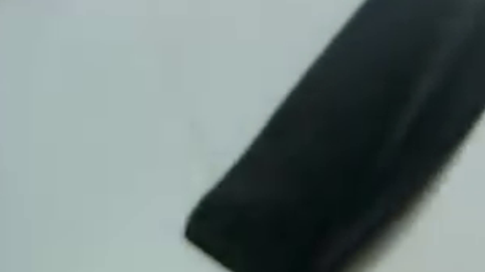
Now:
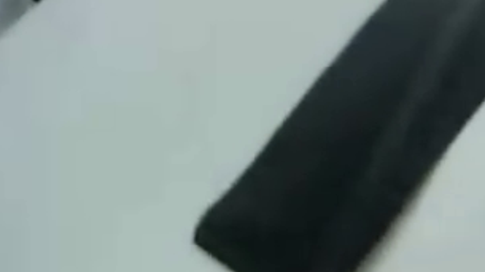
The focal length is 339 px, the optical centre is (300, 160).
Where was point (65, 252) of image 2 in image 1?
[43, 248]
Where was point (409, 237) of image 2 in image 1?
[430, 230]
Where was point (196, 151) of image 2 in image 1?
[184, 132]
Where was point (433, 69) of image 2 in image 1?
[448, 44]
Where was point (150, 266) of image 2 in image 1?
[135, 264]
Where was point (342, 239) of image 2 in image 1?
[357, 233]
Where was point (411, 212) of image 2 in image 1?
[431, 202]
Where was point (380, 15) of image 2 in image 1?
out of view
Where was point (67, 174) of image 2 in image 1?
[43, 160]
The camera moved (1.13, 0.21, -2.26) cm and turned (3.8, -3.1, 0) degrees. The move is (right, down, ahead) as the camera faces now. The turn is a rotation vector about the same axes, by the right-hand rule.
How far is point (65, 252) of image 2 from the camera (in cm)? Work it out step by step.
Match in image 1: (43, 248)
Lens distortion: too large to triangulate
Estimated depth ≈ 19.4 cm
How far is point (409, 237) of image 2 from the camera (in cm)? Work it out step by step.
Match in image 1: (430, 230)
Lens distortion: too large to triangulate
Estimated depth ≈ 15.2 cm
